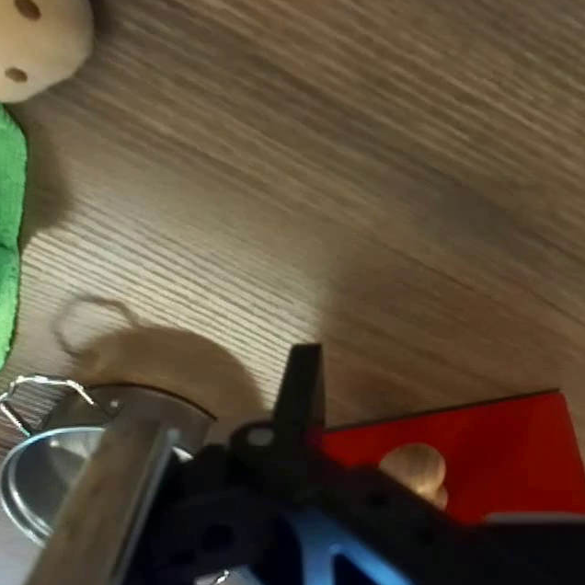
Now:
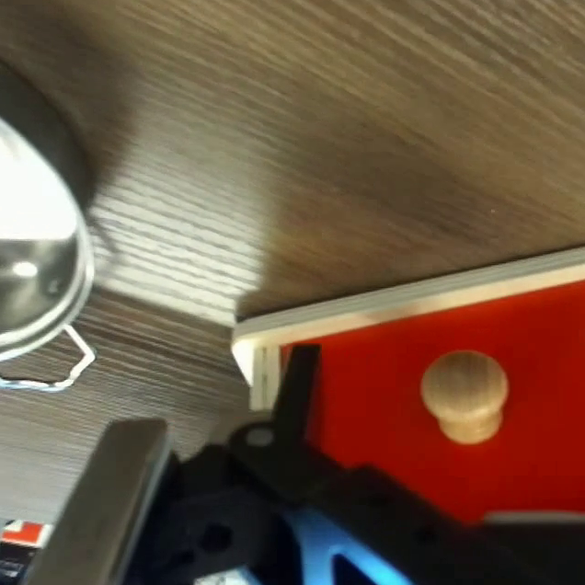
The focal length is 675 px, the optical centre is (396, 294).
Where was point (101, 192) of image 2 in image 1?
hidden
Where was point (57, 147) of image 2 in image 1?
hidden
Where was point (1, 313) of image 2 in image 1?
hidden
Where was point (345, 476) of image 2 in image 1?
on the gripper
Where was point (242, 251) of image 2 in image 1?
hidden
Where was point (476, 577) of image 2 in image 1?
on the gripper
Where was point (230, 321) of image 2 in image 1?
hidden
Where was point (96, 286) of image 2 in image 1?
hidden
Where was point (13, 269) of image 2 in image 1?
hidden
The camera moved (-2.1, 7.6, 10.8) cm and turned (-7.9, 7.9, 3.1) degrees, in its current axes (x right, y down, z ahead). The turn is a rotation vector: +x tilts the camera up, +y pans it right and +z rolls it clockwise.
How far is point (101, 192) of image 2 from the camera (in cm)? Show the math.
In image 1: hidden, so can't triangulate
Depth ≈ 20.4 cm
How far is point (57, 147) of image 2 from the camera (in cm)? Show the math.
In image 1: hidden, so can't triangulate
Depth ≈ 17.4 cm
